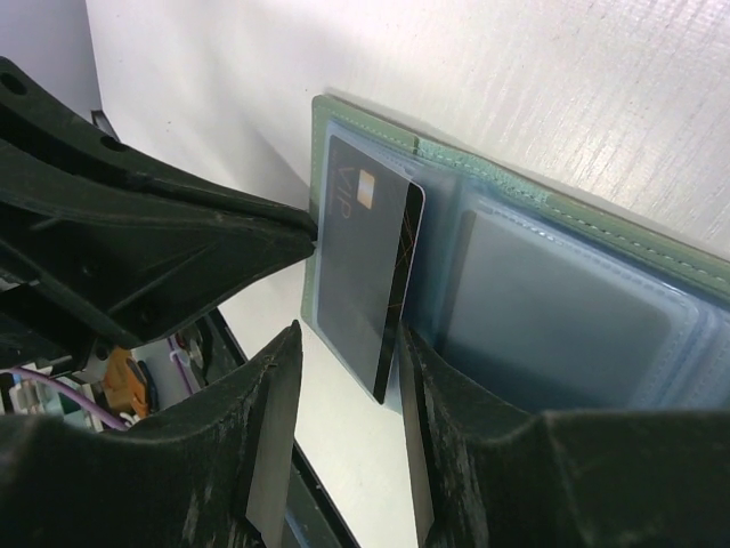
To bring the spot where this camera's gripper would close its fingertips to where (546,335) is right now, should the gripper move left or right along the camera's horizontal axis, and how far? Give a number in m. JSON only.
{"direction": "right", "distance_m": 0.051}

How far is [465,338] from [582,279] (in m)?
0.042

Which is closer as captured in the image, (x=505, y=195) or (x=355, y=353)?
(x=505, y=195)

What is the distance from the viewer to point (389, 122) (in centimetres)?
14.3

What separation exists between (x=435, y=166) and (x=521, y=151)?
2.6 cm

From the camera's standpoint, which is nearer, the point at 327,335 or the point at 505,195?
the point at 505,195

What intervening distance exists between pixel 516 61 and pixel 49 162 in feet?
0.495

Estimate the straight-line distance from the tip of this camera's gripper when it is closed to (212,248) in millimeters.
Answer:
64

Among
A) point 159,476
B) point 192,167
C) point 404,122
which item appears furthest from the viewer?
point 192,167

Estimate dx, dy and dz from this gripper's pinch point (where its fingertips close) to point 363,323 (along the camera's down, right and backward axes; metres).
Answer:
(-0.002, 0.004, -0.018)

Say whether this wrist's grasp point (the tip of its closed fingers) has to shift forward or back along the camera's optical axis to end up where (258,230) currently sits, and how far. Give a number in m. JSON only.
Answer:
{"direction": "forward", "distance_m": 0.019}

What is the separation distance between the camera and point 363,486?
0.229 metres

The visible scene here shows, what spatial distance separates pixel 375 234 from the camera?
0.148m

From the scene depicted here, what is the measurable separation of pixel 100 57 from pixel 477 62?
492 millimetres

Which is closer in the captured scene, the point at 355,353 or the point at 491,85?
the point at 491,85

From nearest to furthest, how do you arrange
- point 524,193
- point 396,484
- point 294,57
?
point 524,193, point 294,57, point 396,484

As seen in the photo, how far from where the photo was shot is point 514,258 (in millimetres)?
113

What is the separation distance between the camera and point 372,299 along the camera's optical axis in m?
0.158

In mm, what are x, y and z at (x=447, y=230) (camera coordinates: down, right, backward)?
(-13, 23, -128)

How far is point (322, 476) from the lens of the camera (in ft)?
0.888

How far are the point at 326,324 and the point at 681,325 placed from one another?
13.2 cm

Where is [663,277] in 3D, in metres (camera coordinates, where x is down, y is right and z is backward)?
(0.000, 0.060, -0.090)

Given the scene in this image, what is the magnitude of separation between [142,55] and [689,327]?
0.393 meters

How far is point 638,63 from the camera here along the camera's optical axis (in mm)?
85

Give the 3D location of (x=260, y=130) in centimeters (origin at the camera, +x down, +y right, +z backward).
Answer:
(-7.1, -5.2, -21.7)

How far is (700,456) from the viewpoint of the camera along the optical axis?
0.104ft

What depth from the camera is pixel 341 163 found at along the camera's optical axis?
0.156 metres
